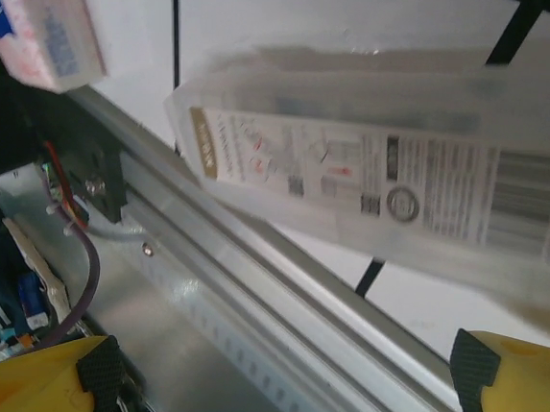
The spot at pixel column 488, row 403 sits 7.7 cm from the camera.
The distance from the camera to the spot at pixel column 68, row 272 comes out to 49.3 cm.
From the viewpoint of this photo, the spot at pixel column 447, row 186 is 7.5 cm away.
